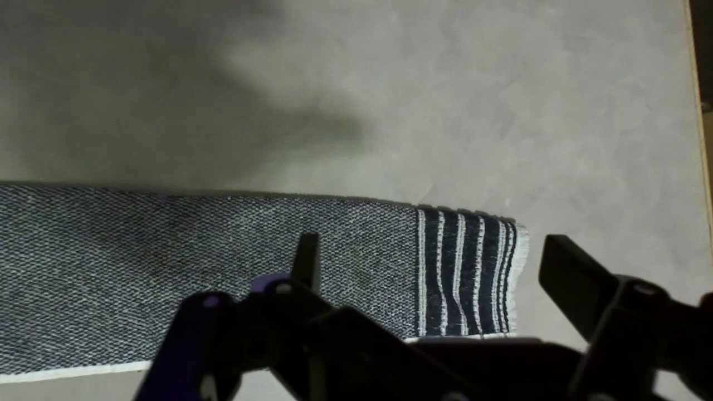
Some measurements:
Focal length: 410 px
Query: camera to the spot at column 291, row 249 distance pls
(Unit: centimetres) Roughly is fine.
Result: 35 cm
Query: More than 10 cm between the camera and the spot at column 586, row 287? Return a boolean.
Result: True
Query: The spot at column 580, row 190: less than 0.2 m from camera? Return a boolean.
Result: False
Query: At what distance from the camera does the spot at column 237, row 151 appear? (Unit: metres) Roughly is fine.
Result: 0.35 m
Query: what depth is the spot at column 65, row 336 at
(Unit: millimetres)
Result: 320 mm
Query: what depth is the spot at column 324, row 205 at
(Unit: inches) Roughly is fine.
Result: 14 in
